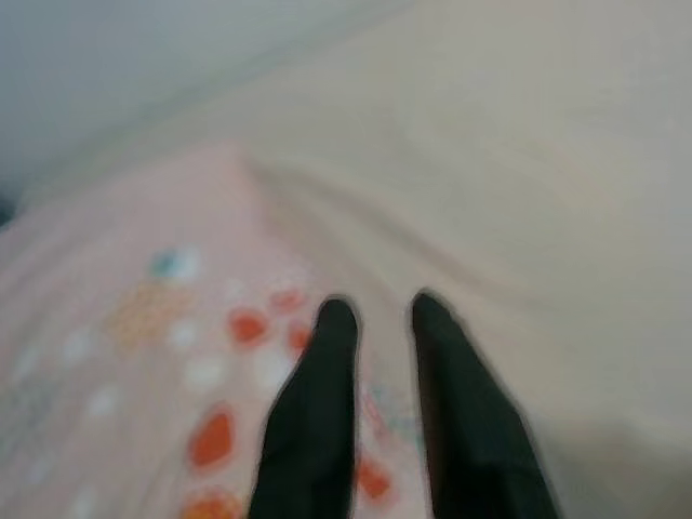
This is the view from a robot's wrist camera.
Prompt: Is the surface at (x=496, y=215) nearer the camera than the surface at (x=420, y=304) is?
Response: nope

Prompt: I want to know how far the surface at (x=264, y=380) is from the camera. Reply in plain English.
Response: From the viewpoint of this photo, the surface at (x=264, y=380) is 25.3 centimetres away.

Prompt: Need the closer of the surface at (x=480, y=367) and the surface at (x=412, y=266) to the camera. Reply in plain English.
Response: Depth-wise, of the surface at (x=480, y=367) and the surface at (x=412, y=266), the nearer is the surface at (x=480, y=367).

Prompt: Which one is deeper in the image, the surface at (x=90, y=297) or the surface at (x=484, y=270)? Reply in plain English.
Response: Comparing the surface at (x=90, y=297) and the surface at (x=484, y=270), the more distant object is the surface at (x=484, y=270).

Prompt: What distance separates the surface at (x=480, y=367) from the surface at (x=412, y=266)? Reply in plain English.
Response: Straight-line distance, the surface at (x=480, y=367) to the surface at (x=412, y=266): 37.4 centimetres.

